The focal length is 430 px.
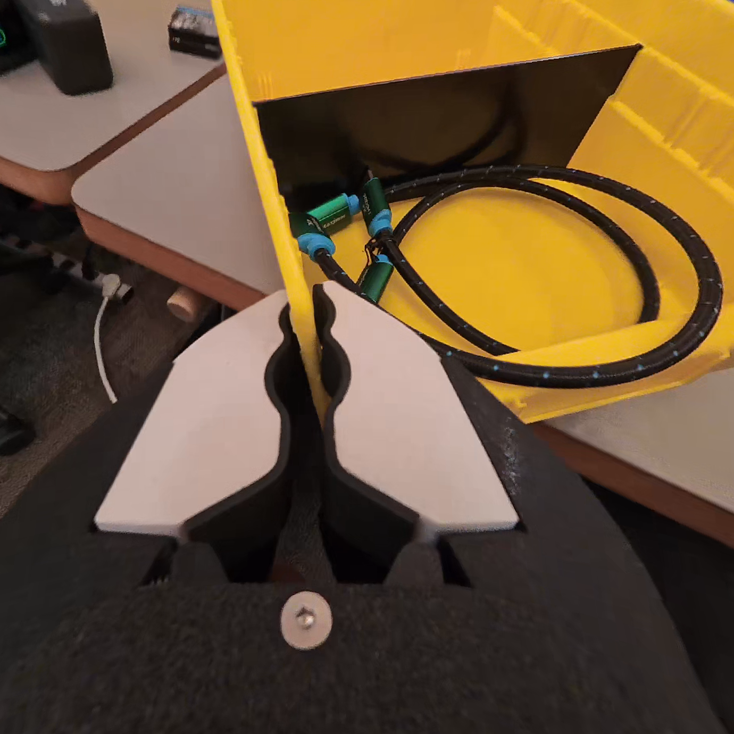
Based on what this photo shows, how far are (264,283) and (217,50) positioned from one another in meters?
0.31

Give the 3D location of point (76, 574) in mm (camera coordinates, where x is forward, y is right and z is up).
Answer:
(56, -39, -27)

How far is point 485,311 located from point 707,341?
0.275 ft

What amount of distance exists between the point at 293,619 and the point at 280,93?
13.39 inches

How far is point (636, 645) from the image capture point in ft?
0.19

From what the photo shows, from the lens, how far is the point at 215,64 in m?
0.38

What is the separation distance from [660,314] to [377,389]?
0.652ft

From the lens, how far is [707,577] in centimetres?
30.4

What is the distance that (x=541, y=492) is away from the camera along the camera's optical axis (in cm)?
7.4

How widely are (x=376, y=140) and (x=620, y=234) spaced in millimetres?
136

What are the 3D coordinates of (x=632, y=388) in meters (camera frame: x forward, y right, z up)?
(0.173, 0.095, -0.006)

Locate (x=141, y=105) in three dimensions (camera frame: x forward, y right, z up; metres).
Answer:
(0.327, -0.196, 0.228)

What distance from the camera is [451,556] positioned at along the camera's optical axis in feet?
0.21

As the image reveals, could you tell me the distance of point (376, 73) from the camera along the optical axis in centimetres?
30.5

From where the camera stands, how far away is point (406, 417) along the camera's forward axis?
0.08 metres

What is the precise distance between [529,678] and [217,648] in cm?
3.3

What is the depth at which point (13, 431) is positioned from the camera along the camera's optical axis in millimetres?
719

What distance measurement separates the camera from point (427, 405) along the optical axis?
0.286 ft
